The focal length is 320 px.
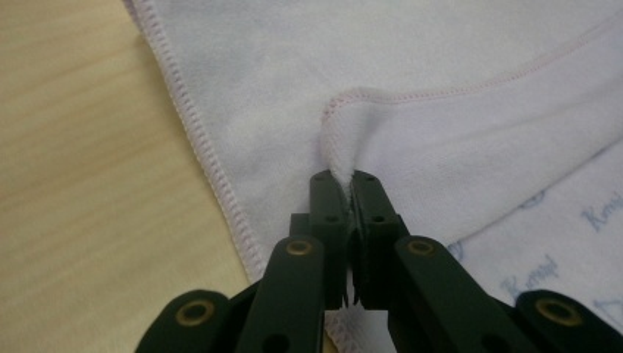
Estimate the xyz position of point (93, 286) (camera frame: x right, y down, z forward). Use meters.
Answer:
(-0.067, 0.033, 0.097)

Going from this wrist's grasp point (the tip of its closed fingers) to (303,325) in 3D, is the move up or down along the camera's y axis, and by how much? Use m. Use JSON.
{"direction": "down", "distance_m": 0.017}

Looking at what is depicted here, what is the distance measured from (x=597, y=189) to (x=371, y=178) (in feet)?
0.435

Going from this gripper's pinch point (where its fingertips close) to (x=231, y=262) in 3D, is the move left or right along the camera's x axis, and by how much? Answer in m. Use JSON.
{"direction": "left", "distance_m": 0.034}

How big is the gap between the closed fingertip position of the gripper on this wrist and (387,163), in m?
0.028

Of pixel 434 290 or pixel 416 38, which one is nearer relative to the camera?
pixel 434 290

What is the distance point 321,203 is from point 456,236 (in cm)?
6.0

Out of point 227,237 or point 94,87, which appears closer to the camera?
point 227,237

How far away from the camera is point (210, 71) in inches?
4.88

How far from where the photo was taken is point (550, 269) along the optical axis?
0.398 feet

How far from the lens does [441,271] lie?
0.063 meters

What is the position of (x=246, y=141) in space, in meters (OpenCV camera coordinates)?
(-0.023, -0.012, 0.113)

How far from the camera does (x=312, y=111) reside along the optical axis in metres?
0.131

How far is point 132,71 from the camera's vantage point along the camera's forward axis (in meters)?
0.134

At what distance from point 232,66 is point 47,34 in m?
0.083

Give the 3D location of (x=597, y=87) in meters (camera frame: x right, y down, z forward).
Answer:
(0.170, -0.053, 0.188)

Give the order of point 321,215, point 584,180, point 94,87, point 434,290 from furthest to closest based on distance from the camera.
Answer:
point 584,180
point 94,87
point 321,215
point 434,290

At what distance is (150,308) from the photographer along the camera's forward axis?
0.317 ft

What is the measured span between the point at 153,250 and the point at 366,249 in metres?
0.071

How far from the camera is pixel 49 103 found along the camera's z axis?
0.397 feet

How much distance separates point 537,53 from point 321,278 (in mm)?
210

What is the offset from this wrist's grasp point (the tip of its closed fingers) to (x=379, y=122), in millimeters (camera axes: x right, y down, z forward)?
(20, -31, 26)

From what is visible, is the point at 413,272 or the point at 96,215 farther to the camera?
the point at 96,215

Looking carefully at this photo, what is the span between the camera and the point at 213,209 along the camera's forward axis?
10.3 cm

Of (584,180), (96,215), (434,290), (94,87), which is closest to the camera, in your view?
(434,290)

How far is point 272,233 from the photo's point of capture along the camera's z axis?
3.88 inches
